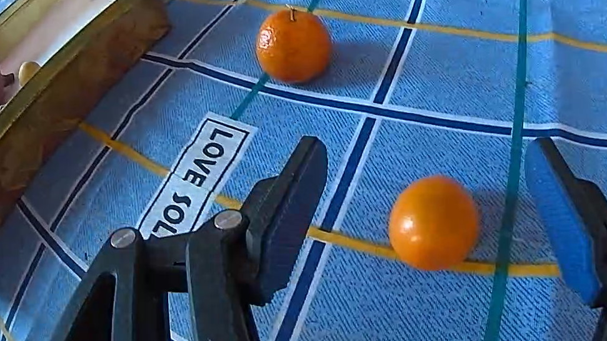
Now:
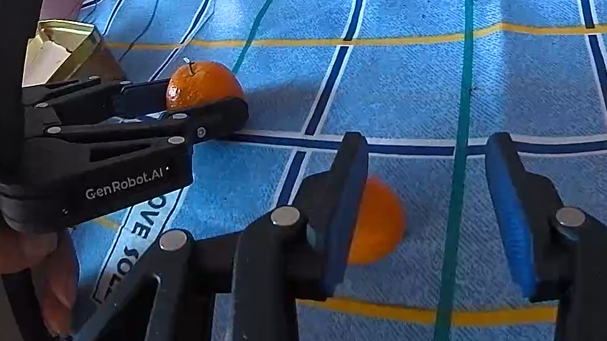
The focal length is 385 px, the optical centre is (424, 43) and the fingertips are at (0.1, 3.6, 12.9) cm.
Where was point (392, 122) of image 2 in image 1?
[456, 100]
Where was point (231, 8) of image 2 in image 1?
out of view
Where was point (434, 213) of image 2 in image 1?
[494, 181]
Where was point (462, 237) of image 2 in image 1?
[519, 202]
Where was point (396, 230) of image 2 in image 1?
[460, 192]
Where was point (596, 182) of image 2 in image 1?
out of view
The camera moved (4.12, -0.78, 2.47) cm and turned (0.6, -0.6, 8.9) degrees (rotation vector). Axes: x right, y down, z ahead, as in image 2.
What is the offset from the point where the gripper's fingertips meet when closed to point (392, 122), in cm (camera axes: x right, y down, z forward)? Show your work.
Match in image 1: (456, 100)
Lens distortion: small
With the camera's turn undone = (456, 100) rotated by (-0.6, 0.6, -8.9) degrees = (469, 98)
Shift in x = 469 - 392 = 77 px
Pixels from centre = 469 - 424 = 45 px
Depth = (focal length · move right - pixels from centre · move ahead) / shift = (385 · 4.12 - 45 · 2.47) / 77 = (1586.2 - 111.15) / 77 = 1475.05 / 77 = 19.2 cm
Right of the camera = (x - centre x) · depth / focal length = (392 - 424) · 19.2 / 385 = -1.6 cm
Down from the camera = (y - centre y) · depth / focal length = (122 - 43) · 19.2 / 385 = 3.9 cm
Offset = (right, down, depth) - fingertips = (-1.6, 3.9, 19.2) - (0.1, 3.6, 12.9) = (-1.7, 0.3, 6.3) cm
Would closing now pinch that exact spot? no
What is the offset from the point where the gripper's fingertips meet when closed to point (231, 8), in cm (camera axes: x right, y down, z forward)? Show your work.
Match in image 1: out of view, so can't triangulate
Estimated depth ≈ 28.1 cm
Right of the camera ≈ -15.5 cm
Down from the camera ≈ -2.8 cm
Offset = (right, down, depth) - fingertips = (-15.5, -2.8, 28.1) - (0.1, 3.6, 12.9) = (-15.6, -6.4, 15.2) cm
Would closing now pinch that exact spot? no
